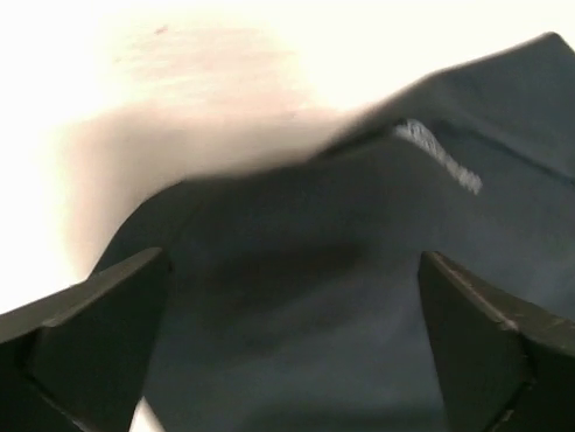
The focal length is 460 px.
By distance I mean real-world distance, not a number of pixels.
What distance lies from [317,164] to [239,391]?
0.120 meters

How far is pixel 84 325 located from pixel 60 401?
1.5 cm

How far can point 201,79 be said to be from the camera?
0.167 meters

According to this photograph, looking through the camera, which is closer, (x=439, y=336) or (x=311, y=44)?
(x=439, y=336)

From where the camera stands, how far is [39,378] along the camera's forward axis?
83 millimetres

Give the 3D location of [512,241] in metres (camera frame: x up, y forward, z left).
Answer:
(-0.012, 0.222, -0.112)

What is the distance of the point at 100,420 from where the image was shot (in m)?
0.105

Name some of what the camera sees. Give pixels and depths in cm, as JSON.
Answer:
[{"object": "cloth", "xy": [504, 158], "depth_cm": 20.1}]

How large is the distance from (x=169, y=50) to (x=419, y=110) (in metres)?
0.098

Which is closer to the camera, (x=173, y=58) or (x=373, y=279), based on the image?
(x=173, y=58)

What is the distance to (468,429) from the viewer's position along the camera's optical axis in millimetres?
103

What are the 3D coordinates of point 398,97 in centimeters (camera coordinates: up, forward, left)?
(4.7, 18.0, -4.4)

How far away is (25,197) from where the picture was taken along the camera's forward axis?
0.589 ft

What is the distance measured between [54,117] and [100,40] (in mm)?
33

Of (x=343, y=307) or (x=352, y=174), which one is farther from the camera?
(x=343, y=307)

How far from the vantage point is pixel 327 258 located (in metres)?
0.203

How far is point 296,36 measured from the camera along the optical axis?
0.164m

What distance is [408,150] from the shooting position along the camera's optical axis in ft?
0.611
